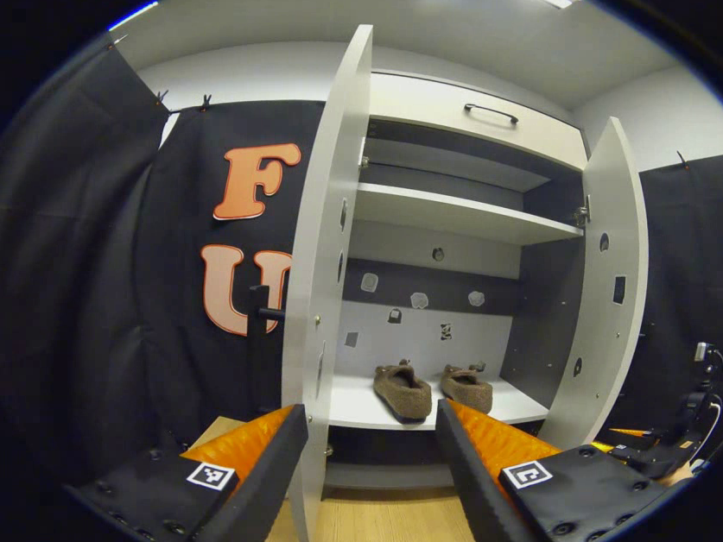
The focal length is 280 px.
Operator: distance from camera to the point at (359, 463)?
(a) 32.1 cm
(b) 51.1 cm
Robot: b
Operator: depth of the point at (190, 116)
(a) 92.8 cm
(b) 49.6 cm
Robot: a
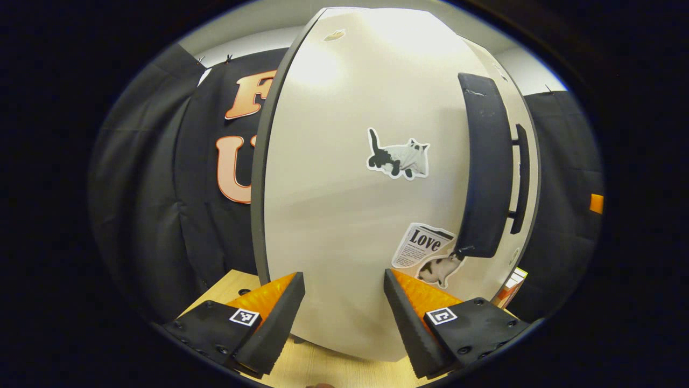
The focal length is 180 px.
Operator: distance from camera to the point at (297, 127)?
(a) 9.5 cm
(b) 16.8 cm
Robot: b
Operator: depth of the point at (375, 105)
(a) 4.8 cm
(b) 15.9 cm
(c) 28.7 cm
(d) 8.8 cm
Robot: b
